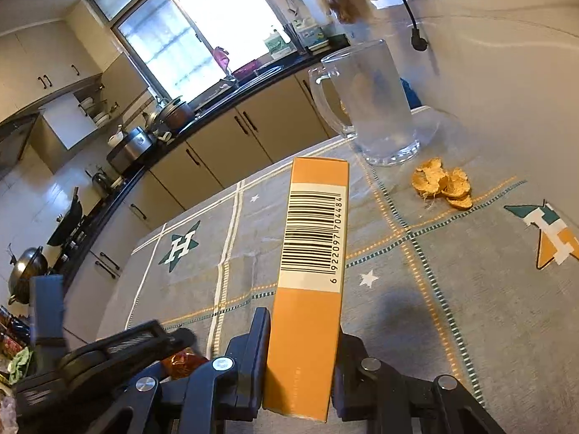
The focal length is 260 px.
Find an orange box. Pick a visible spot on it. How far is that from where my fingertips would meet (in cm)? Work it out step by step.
Where the fingertips would meet: pixel (294, 318), depth ≈ 12.9 cm
Orange box: pixel (307, 303), depth ≈ 8.6 cm
Ahead = object depth − fingertip depth = 8.6 − 12.9 = -4.3 cm
Right of the fingertips ≈ 0.4 cm
Down from the fingertips ≈ -1.7 cm
Straight-line distance = √(ahead² + right² + down²) = √((-4.3)² + 0.4² + (-1.7)²) = 4.6 cm
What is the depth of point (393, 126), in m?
0.267
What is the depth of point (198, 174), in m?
1.506
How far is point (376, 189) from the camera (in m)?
0.273
